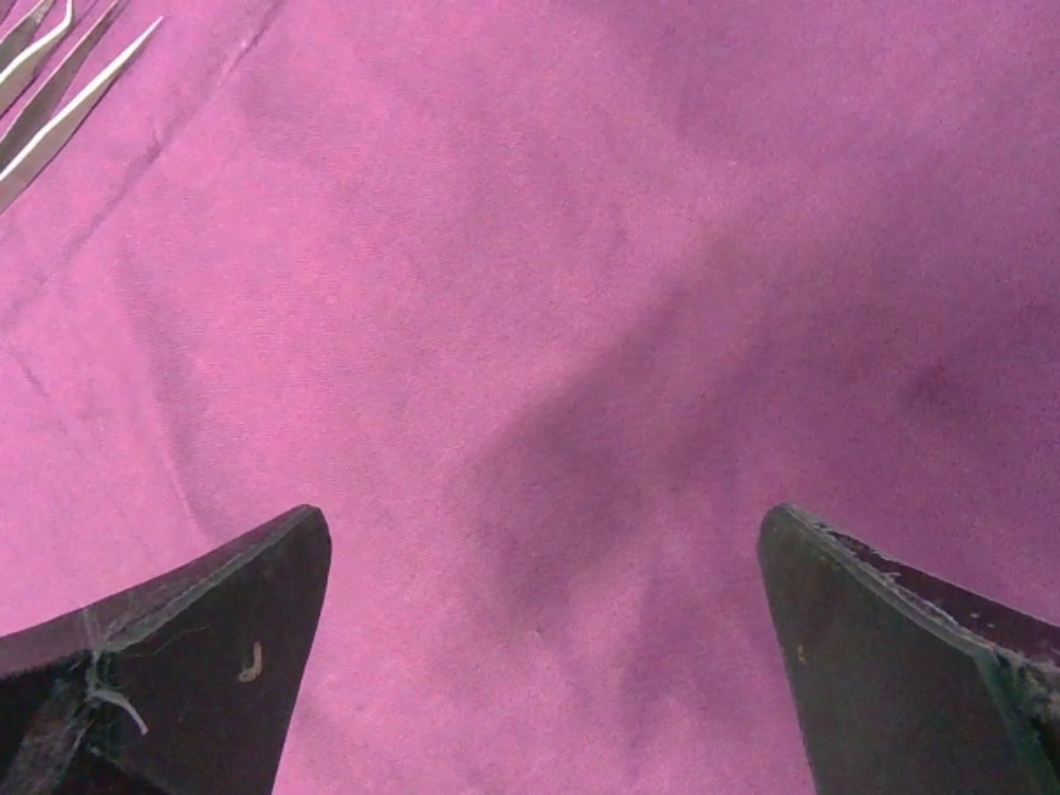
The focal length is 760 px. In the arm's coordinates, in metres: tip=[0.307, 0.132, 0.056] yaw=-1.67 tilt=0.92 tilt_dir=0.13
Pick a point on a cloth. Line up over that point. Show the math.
Cloth: at (552, 279)
Spot straight below the gripper: (602, 501)
Offset right in the image ≈ -0.012 m
Offset up in the image ≈ 0.059 m
Image right, in the arm's axes = (cos(yaw), sin(yaw)) = (cos(-1.67), sin(-1.67)) = (-0.099, -0.995)
Image up, in the arm's axes = (-sin(yaw), cos(yaw)) = (0.995, -0.099)
Move = offset right * image right + offset up * image up = -0.012 * (-0.099, -0.995) + 0.059 * (0.995, -0.099) = (0.060, 0.006) m
New position = tip + move = (0.307, 0.132) + (0.060, 0.006) = (0.367, 0.138) m
Distance to move = sqrt(0.060^2 + 0.006^2) = 0.060 m
Lined up before moving (within 0.02 m)? 0.060 >= 0.02, so no
